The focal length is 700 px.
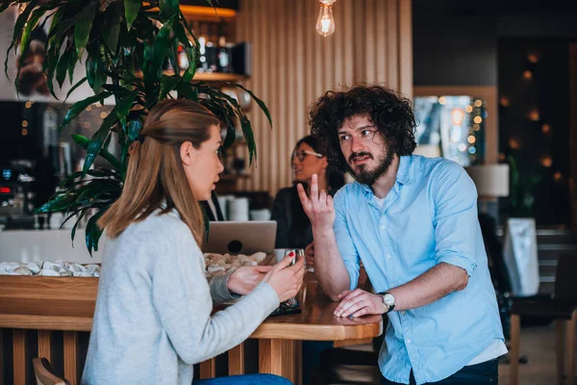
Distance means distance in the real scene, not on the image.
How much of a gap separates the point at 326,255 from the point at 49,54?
124 centimetres

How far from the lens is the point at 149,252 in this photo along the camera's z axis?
1.60m

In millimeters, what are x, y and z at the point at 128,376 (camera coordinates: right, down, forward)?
(-371, 427, 1616)

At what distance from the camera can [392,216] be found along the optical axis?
2.22 meters

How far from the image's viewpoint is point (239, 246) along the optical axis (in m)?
3.06

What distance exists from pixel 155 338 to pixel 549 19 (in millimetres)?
10370

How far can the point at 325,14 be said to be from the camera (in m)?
3.89

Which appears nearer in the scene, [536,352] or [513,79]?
[536,352]

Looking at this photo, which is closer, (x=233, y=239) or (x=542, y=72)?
(x=233, y=239)

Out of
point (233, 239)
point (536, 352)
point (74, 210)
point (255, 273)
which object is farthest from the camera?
point (536, 352)

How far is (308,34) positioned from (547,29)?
593 centimetres

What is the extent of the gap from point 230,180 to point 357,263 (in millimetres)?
4210

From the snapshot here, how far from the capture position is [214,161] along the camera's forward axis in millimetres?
1802

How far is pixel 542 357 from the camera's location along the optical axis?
210 inches

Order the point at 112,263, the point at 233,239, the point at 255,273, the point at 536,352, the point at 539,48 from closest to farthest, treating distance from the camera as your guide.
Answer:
the point at 112,263 → the point at 255,273 → the point at 233,239 → the point at 536,352 → the point at 539,48

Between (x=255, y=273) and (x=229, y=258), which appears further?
(x=229, y=258)

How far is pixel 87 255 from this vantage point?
3.50 meters

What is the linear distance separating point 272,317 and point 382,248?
473 millimetres

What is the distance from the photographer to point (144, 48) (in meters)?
2.44

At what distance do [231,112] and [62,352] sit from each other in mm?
1039

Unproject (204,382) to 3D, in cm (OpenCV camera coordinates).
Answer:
(-23, 53, 194)

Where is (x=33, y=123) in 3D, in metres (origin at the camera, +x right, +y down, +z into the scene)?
(-2.14, -0.58, 5.84)

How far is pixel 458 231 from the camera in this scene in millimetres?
2072
